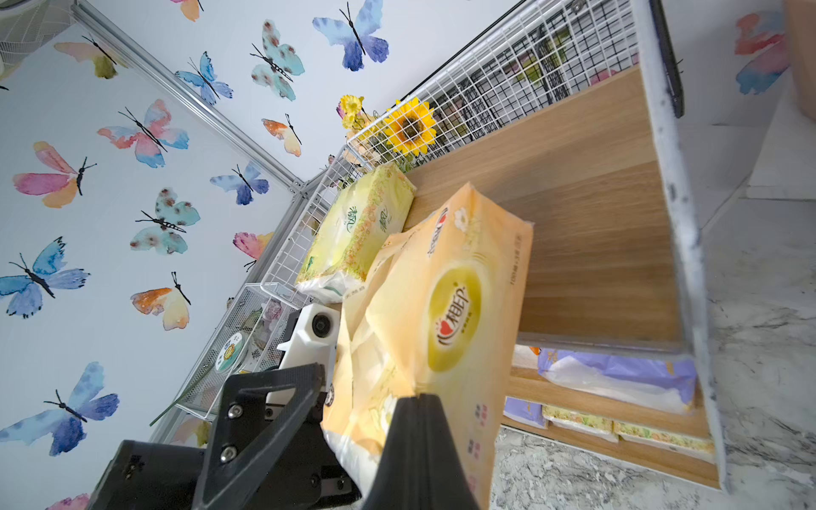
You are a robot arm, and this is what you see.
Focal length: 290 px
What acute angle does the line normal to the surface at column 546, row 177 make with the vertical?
0°
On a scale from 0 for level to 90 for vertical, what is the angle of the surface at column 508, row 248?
74°
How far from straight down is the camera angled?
57°
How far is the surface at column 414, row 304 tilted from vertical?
84°
